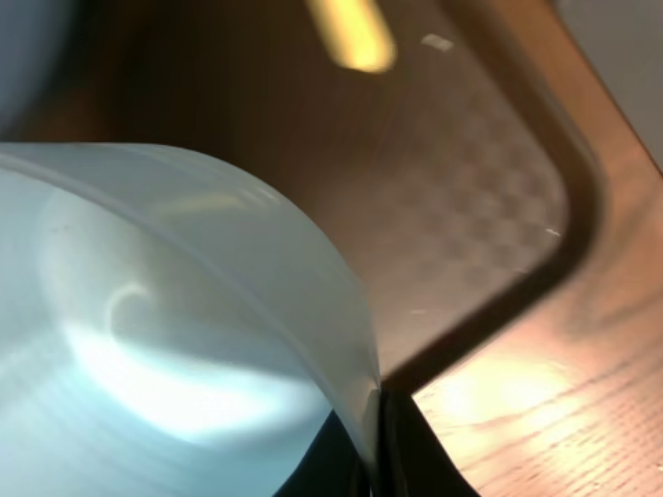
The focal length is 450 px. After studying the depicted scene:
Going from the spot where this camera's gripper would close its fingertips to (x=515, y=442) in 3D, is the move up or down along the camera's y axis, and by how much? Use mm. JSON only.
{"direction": "down", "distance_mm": 73}

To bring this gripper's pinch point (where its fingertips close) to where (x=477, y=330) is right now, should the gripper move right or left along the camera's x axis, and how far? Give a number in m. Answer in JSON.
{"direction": "right", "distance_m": 0.069}

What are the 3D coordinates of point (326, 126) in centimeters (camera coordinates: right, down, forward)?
(-0.2, -6.1, 22.4)

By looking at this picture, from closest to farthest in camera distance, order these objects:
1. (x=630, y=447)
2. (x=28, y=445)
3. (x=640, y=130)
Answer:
1. (x=28, y=445)
2. (x=640, y=130)
3. (x=630, y=447)

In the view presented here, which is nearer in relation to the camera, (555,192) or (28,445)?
(28,445)

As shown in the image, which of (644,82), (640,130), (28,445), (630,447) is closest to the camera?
(28,445)

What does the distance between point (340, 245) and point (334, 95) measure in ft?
0.24

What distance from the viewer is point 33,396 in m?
0.12

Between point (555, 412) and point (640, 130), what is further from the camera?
point (555, 412)

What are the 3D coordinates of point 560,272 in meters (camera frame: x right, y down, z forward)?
(0.118, 0.012, 0.222)

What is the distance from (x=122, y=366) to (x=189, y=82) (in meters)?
0.15

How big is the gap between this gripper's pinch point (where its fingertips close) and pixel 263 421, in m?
0.05

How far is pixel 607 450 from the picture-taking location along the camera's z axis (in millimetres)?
233

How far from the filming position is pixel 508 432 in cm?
23.7

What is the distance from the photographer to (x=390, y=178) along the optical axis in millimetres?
224

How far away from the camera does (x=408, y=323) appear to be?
0.23m

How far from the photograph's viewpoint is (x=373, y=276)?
23.1cm

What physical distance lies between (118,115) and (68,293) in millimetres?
137

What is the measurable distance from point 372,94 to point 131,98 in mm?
119

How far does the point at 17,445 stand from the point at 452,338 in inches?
7.11

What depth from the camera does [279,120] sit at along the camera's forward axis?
225 mm

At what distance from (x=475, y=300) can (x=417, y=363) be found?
45mm

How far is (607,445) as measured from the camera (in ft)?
0.76

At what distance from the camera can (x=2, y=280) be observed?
11.4 cm

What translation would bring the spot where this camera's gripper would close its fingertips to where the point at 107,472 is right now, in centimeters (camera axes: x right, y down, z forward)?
(-6.9, 2.8, 3.4)

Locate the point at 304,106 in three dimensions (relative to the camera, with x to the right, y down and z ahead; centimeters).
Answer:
(-1.3, -7.0, 22.3)

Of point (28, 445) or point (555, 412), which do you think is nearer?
point (28, 445)
